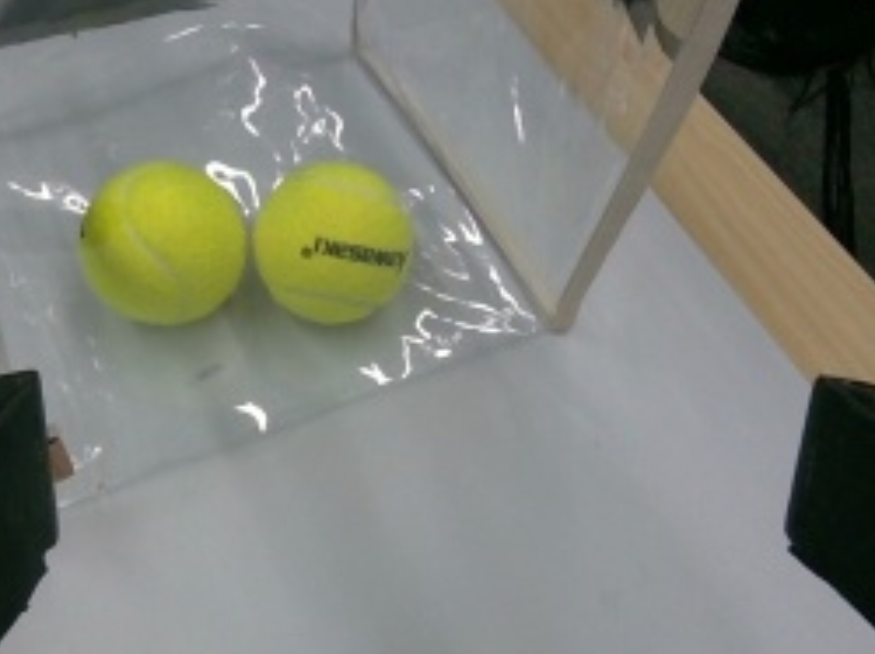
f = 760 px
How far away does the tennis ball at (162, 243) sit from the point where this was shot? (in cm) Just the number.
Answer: 28.5
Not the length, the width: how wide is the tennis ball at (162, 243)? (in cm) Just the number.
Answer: 6.3
